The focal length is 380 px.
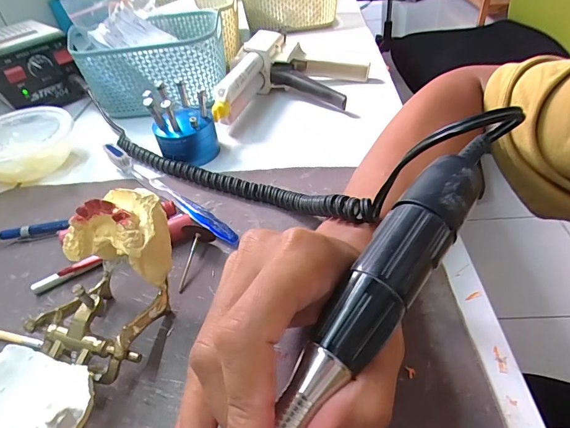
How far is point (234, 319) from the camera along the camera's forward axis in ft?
0.406

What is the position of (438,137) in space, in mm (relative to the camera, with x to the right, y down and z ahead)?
(70, -35, 173)

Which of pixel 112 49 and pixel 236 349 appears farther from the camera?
pixel 112 49

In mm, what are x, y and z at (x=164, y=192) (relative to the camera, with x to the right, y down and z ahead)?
(-103, -18, 327)

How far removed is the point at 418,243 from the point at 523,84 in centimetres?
22.1

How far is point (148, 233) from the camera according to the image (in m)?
0.213

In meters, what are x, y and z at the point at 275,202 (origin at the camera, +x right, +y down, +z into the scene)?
(-0.008, -0.010, 0.311)

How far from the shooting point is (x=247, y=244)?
164 millimetres

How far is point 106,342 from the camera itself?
0.206 m

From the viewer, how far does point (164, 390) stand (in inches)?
8.31

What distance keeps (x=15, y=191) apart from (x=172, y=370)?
26.9 cm

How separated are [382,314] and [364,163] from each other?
0.523 ft

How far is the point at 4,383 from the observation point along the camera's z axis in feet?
0.627

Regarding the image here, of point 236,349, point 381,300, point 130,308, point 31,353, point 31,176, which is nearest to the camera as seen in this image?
point 236,349

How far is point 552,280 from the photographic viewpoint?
3.531ft

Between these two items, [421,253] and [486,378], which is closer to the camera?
[421,253]

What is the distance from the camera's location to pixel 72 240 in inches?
8.69

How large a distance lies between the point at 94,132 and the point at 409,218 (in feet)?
1.478

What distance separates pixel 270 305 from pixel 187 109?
0.300 m

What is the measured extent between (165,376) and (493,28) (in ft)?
5.043

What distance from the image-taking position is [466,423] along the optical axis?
185 millimetres

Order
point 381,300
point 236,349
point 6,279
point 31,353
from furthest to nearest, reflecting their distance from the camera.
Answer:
point 6,279 > point 31,353 > point 381,300 > point 236,349

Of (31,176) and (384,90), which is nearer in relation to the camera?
(31,176)
